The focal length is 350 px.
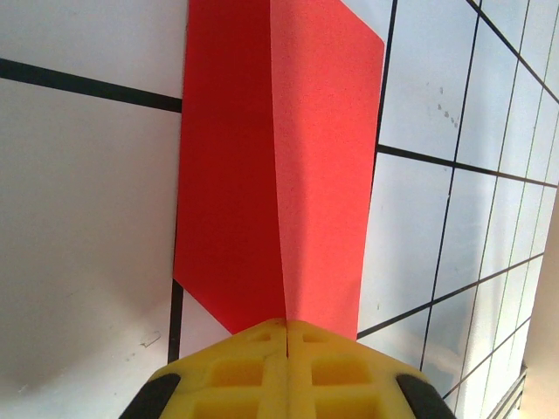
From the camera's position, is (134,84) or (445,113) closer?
(134,84)

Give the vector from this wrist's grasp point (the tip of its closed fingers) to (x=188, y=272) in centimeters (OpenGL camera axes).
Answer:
(-2.8, 1.6, -0.8)

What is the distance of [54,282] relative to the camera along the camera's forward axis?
0.085m

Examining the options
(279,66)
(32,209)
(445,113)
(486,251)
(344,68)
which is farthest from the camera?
(486,251)

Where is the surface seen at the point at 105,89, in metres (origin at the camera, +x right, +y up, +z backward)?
(-0.043, 0.030, -0.085)

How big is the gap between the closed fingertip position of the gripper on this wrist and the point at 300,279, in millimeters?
36

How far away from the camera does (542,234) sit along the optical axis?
486 millimetres

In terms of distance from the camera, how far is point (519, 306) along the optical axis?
45.6 centimetres

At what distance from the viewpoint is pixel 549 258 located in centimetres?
54.4

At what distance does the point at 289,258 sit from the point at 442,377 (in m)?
0.250

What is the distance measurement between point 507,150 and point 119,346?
34.5cm

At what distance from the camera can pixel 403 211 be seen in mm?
198

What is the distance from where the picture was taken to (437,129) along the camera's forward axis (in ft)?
0.689

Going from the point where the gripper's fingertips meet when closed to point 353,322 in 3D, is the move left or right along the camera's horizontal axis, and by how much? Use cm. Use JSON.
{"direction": "right", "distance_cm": 3.4}

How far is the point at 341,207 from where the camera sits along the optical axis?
14.1cm

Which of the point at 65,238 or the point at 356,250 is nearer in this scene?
the point at 65,238

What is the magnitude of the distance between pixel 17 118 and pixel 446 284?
0.275m

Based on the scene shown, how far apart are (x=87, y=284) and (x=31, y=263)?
14 millimetres

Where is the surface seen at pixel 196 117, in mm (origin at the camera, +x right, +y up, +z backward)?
(-22, 26, -95)

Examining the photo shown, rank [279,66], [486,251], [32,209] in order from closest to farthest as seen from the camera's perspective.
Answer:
[32,209]
[279,66]
[486,251]

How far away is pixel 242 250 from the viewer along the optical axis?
0.092 meters

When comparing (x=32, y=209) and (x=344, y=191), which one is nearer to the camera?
(x=32, y=209)

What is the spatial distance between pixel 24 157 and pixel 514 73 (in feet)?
1.157

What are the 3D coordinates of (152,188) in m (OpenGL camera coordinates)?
(-0.035, 0.007, -0.097)

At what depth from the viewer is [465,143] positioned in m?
0.243

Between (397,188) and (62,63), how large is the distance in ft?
0.528

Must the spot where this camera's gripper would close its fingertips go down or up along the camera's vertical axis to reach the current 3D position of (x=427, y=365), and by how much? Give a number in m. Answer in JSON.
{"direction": "down", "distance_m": 0.084}
